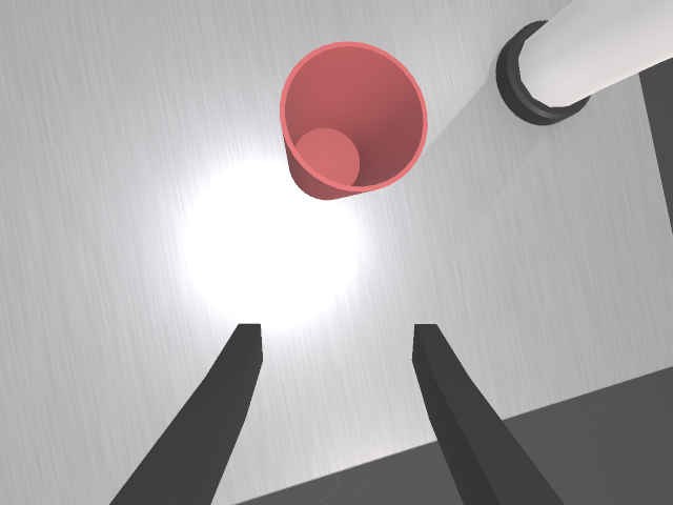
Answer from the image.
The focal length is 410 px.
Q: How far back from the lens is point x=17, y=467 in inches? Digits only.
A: 11.0
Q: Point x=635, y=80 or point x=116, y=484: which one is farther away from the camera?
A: point x=635, y=80
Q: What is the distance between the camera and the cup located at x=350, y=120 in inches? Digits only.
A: 12.3
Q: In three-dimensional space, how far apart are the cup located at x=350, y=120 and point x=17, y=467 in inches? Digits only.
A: 13.5
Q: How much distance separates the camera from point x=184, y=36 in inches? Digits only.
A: 12.4
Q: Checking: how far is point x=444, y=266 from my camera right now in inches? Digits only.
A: 13.8
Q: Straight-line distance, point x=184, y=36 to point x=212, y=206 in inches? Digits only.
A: 5.3
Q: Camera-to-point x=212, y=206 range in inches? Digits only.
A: 12.4
